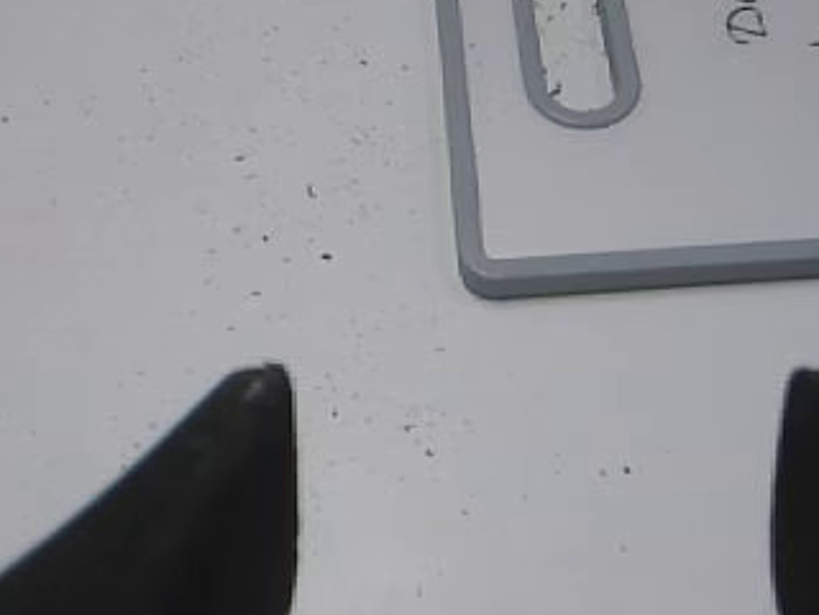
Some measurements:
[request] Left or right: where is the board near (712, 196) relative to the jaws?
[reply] Right
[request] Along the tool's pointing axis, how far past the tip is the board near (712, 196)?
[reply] Roughly 0.273 m
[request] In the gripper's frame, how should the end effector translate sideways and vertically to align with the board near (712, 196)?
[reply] Right 0.061 m / down 0.090 m
